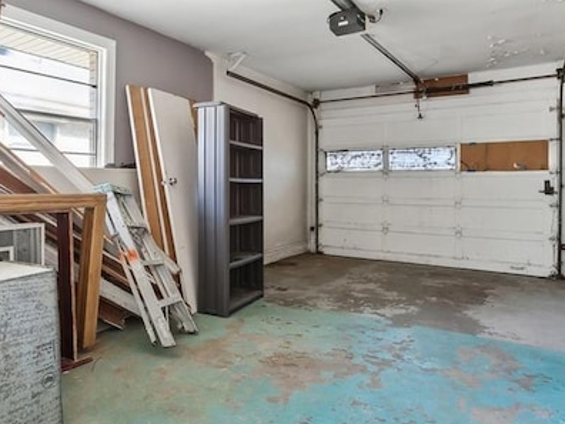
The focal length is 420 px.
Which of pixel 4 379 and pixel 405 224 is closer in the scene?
pixel 4 379

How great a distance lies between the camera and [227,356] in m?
2.92

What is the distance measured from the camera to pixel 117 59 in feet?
12.1

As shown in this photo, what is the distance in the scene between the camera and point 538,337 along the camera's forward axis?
3596mm

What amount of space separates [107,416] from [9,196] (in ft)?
4.38

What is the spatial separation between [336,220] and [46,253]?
5.13 m

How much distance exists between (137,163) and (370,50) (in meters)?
3.07

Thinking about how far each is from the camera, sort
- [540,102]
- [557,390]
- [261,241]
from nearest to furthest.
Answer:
[557,390]
[261,241]
[540,102]

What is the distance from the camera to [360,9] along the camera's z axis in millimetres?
3757

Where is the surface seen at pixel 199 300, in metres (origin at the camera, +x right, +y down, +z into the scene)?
(-0.80, 0.82, 3.91)

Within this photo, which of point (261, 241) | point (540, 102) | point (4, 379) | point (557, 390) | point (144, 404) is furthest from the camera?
point (540, 102)

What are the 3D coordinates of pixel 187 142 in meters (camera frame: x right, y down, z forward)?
(-0.97, -0.71, 4.10)

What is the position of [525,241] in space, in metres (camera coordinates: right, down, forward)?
(3.21, 0.37, 6.10)

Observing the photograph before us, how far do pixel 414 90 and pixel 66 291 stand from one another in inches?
225

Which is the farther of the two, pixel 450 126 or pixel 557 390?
pixel 450 126

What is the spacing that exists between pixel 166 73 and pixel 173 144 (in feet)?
3.01

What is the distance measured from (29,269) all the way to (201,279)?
207 cm

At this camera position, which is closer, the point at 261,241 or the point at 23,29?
the point at 23,29

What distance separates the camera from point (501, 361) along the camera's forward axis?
3076 mm

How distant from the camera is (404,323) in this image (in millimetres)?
3783

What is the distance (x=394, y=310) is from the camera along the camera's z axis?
4166mm

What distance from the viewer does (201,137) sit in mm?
3771

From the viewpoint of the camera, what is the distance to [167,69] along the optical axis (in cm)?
426
